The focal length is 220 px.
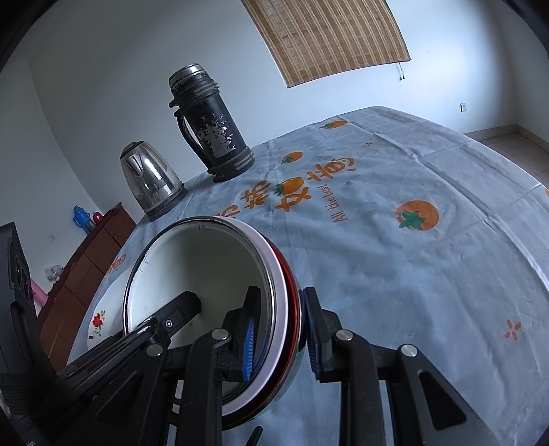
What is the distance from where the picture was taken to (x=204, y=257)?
146mm

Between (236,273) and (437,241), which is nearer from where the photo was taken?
(236,273)

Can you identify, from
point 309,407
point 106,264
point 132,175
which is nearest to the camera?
point 309,407

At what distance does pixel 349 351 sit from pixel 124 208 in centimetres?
278.5

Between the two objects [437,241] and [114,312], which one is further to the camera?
[114,312]

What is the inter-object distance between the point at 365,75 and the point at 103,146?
263.0 cm

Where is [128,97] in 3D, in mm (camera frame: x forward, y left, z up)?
(1442, 1370, 1208)

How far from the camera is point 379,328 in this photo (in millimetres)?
141

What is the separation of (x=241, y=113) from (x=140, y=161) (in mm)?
1332

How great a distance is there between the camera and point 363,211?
0.835ft

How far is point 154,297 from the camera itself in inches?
5.24

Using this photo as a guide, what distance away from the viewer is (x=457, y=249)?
0.505 ft

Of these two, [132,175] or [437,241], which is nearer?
[437,241]

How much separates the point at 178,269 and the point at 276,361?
0.103m

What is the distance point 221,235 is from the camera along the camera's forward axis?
0.130 meters

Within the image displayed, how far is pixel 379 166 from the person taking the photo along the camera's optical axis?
32.1 centimetres

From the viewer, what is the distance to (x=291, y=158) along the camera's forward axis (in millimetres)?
504

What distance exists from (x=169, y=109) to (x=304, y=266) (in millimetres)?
1967

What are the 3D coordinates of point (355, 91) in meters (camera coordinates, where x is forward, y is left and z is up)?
(1.506, -0.672, 1.121)

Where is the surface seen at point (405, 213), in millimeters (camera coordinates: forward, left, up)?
(221, -152, 13)

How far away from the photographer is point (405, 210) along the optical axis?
0.224m

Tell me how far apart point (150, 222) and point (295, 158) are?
484 mm

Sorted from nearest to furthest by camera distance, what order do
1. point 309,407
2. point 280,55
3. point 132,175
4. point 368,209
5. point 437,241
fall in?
point 309,407
point 437,241
point 368,209
point 132,175
point 280,55
